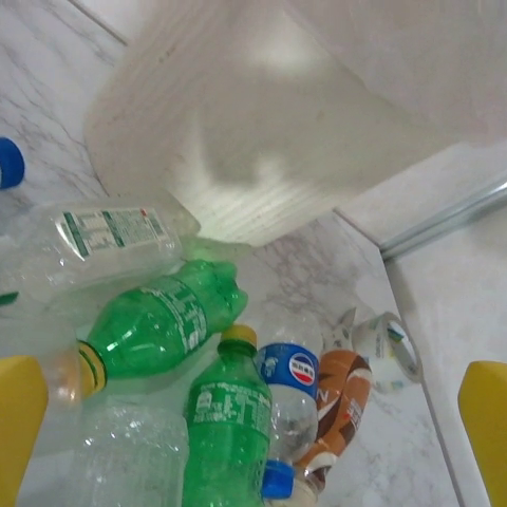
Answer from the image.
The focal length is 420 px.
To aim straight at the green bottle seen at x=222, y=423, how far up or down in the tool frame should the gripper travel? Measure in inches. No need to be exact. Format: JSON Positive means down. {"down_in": 6}
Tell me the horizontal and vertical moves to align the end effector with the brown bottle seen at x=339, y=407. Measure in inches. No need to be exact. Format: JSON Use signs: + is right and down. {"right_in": 3, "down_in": 9}
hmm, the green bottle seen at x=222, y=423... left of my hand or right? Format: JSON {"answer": "left"}
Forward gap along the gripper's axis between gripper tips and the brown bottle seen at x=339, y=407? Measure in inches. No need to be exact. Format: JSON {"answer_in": 7}
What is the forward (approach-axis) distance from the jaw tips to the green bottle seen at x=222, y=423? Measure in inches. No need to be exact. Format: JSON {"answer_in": 4}
